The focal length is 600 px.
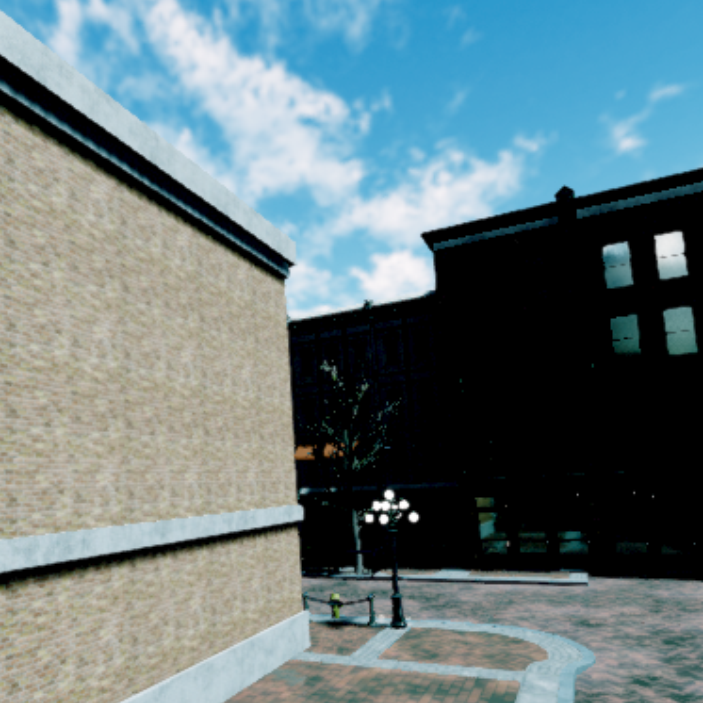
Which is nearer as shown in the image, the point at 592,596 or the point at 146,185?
the point at 146,185

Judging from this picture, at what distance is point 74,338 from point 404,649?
10518 mm

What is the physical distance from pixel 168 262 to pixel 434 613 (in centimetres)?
1340

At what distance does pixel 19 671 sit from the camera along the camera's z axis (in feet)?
21.8

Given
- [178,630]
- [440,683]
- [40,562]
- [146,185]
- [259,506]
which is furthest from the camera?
[259,506]

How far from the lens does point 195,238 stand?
12264 millimetres

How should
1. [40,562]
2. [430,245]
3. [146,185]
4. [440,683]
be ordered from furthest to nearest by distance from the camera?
[430,245]
[440,683]
[146,185]
[40,562]

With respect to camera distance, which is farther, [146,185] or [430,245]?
[430,245]

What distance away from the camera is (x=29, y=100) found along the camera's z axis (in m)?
8.42

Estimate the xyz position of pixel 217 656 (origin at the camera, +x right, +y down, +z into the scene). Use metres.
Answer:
(-2.54, 5.76, 10.52)

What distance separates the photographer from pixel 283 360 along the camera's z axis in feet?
50.6

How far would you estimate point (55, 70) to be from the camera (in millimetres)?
8827

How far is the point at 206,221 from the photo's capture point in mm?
12592

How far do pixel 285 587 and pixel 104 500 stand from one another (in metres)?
6.50

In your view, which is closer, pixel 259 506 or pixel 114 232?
pixel 114 232

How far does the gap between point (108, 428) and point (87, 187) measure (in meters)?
3.84

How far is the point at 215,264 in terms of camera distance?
1289 cm

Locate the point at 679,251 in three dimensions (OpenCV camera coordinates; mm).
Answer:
(12344, -3627, 26127)

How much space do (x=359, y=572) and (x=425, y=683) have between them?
48.3ft

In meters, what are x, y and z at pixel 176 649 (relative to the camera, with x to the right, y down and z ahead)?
(-3.05, 5.15, 9.58)

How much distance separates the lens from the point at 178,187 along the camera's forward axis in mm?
11757

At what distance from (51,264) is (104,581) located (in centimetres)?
475

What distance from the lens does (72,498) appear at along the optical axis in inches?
314
